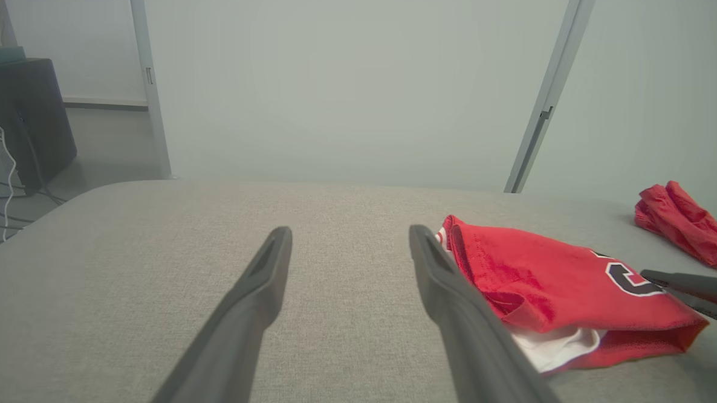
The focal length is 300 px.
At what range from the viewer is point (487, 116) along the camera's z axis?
0.798 meters

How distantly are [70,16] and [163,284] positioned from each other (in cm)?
276.6

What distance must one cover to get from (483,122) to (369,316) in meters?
0.713

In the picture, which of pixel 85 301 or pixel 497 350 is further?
pixel 85 301

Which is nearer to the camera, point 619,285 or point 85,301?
point 85,301

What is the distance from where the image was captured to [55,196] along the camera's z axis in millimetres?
1218

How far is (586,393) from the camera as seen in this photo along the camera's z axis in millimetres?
214

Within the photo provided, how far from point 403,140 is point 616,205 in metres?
0.480

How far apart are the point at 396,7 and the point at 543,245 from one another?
0.608 m

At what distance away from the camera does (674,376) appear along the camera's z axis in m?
0.230

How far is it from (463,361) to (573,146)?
1.029 meters

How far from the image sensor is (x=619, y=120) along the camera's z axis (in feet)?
2.772

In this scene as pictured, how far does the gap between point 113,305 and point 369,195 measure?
33.6 centimetres

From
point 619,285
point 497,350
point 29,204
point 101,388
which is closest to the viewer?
point 497,350

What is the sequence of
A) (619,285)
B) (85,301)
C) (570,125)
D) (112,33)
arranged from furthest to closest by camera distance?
1. (112,33)
2. (570,125)
3. (619,285)
4. (85,301)

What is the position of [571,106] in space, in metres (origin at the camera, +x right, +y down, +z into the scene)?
(0.583, -0.261, 0.813)

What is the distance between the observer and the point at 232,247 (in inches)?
12.21

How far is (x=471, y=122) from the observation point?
31.56 inches

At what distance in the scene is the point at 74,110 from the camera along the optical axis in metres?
2.196

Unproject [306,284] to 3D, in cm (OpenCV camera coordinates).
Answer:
(-4.8, 7.8, 27.2)

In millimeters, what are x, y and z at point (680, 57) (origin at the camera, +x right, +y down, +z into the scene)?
(877, -394, 776)

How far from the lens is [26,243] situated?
29.6 cm

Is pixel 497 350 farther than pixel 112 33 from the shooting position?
No
